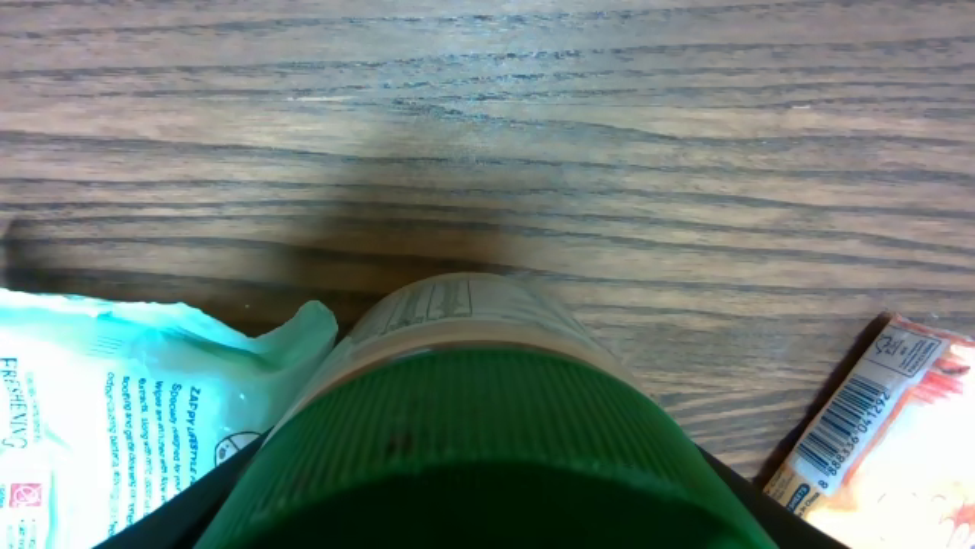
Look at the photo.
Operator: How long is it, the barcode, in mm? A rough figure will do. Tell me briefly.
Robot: The real-world length of the barcode comes to approximately 25 millimeters.
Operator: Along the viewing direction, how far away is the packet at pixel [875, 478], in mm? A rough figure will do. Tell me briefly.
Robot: Measured from the camera, the packet at pixel [875, 478] is 111 millimeters away.
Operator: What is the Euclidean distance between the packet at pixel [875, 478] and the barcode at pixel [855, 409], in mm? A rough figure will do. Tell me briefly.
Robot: Between the packet at pixel [875, 478] and the barcode at pixel [855, 409], the distance is 16 millimeters.
